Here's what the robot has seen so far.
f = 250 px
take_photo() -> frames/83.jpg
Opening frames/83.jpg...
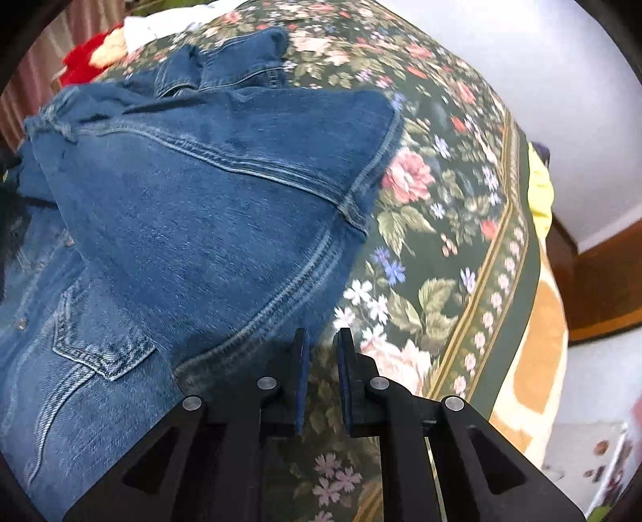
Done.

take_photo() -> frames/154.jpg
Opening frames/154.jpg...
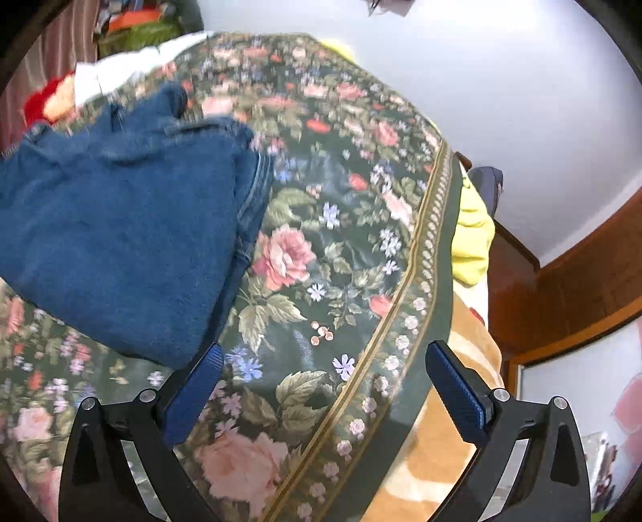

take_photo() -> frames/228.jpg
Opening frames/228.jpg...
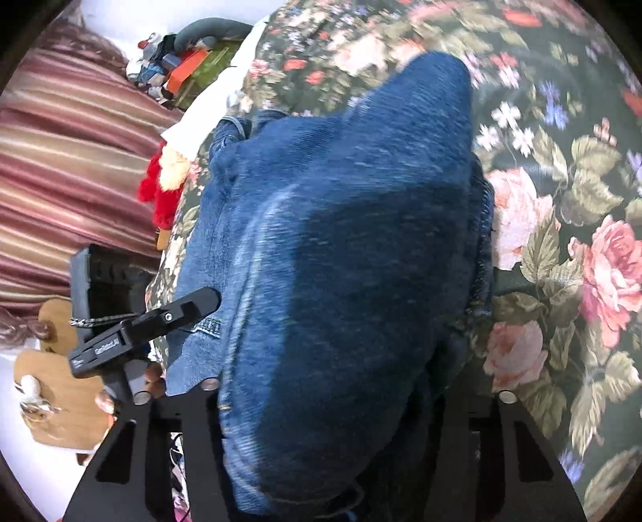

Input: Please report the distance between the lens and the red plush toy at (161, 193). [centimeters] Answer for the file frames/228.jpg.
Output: 46.1 cm.
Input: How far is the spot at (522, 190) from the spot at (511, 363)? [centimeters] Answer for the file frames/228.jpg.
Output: 8.1 cm.
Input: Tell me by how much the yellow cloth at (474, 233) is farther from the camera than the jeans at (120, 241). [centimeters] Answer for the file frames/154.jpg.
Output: 18.5 cm.
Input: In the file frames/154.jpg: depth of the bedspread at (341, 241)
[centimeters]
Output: 21.7 cm.
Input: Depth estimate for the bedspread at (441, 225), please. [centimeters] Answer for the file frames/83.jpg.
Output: 17.9 cm.
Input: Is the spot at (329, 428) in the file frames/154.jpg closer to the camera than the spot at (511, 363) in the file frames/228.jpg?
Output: Nope.
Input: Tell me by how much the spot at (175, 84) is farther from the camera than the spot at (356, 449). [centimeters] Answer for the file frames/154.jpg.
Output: 6.1 cm.
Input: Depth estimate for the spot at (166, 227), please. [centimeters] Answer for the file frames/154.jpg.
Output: 16.0 cm.
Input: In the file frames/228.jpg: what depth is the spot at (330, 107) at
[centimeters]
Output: 18.2 cm.
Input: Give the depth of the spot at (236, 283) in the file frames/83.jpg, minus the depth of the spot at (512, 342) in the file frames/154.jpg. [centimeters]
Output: -97.9 cm.
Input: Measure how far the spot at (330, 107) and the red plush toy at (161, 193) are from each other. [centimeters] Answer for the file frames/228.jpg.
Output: 47.4 cm.
